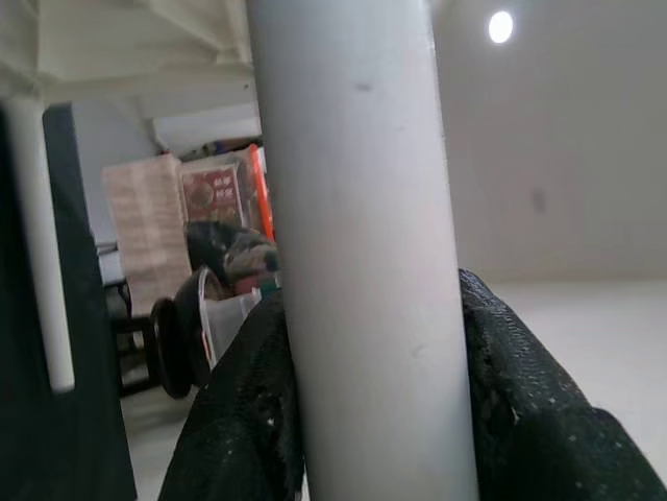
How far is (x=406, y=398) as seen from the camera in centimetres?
6.2

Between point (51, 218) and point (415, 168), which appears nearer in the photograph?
point (415, 168)

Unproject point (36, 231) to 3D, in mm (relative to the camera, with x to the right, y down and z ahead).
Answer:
(-371, -21, 531)

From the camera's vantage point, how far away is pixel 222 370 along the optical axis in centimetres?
6.5

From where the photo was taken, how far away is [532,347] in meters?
0.062

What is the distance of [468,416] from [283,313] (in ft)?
0.110

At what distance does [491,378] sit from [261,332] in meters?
0.036

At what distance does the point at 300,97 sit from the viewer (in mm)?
60

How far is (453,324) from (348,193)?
26mm

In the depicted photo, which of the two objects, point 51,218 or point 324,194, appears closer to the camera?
point 324,194

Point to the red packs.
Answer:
(224, 204)

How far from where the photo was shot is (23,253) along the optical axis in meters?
0.529

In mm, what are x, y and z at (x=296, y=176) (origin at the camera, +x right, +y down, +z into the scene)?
(-5, -10, 62)

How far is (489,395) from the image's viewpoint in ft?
0.197

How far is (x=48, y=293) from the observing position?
532mm

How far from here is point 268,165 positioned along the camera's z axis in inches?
2.59
